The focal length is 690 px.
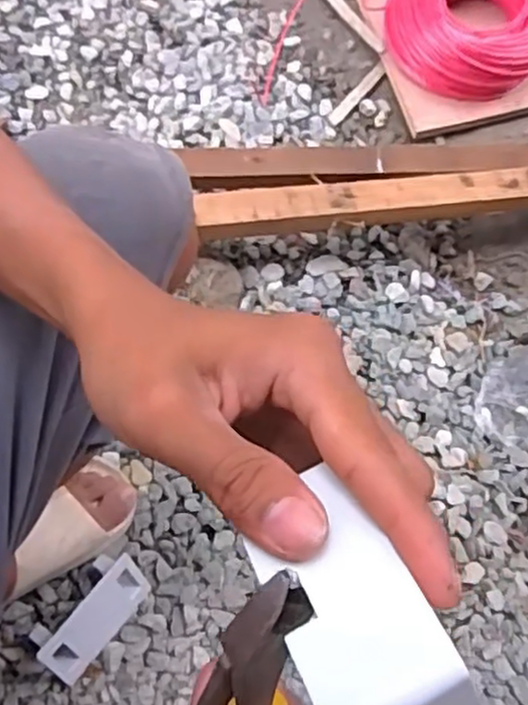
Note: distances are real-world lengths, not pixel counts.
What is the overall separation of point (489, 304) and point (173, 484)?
1.640ft

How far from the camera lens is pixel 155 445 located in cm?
19.5

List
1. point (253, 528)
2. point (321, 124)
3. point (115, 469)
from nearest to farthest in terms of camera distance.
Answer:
point (253, 528) → point (115, 469) → point (321, 124)

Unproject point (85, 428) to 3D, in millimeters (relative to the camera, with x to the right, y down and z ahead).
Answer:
(-111, 48, 434)

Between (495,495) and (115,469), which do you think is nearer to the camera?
(115,469)

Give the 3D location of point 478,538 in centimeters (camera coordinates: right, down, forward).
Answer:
(25.7, 22.2, 79.8)

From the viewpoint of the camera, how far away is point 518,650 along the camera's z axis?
0.729 metres

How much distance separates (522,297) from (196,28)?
24.35 inches

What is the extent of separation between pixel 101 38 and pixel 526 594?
3.154 ft

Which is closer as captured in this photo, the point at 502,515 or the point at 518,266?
the point at 502,515

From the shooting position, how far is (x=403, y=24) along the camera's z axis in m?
1.004

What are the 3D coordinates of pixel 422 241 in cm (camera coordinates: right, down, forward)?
(21.4, -14.6, 94.9)

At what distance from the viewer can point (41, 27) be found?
108.2cm

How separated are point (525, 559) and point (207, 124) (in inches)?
27.77

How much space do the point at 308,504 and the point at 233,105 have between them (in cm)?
91.3

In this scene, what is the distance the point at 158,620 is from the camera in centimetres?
69.1

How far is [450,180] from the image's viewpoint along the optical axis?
869mm

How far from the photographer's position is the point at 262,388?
0.669 feet

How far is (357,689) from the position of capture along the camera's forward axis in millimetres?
161

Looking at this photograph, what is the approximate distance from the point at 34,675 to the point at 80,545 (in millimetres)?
136

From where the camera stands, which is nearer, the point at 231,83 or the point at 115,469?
the point at 115,469

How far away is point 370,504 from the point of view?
184 mm

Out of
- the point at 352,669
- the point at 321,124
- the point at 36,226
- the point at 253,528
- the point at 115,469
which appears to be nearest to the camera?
the point at 352,669
